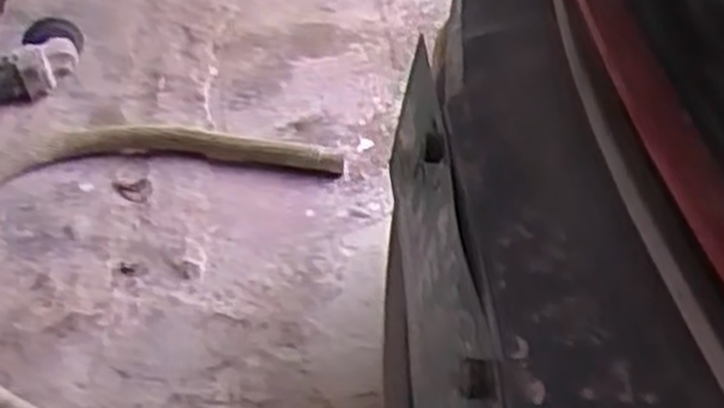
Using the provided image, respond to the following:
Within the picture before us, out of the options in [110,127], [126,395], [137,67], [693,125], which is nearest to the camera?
[693,125]

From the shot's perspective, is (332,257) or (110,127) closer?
(332,257)

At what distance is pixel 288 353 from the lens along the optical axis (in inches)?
46.58

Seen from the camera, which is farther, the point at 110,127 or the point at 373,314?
the point at 110,127

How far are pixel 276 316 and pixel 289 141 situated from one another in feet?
1.34

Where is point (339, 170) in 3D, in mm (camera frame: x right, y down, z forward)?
(-33, -51, 1449)

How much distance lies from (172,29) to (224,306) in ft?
2.56

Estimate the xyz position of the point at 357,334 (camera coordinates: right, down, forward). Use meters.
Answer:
(-0.005, 0.166, 1.221)

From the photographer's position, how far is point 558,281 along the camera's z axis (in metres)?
0.48

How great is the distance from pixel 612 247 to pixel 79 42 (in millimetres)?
1345

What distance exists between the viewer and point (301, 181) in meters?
1.45

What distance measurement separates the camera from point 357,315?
4.151 feet

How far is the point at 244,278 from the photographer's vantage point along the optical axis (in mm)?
1293

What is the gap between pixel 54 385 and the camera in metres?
1.12

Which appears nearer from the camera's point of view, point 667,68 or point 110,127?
point 667,68

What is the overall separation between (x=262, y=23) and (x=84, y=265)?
73.0 cm

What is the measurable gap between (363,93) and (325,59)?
5.63 inches

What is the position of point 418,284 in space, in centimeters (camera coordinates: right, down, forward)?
(4.0, 5.6, 66.5)

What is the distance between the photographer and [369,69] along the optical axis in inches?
66.20

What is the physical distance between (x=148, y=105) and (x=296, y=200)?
14.14 inches

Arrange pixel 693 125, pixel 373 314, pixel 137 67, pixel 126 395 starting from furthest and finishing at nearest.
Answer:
1. pixel 137 67
2. pixel 373 314
3. pixel 126 395
4. pixel 693 125

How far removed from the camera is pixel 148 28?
1905 mm

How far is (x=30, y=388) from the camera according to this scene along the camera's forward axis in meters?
1.12
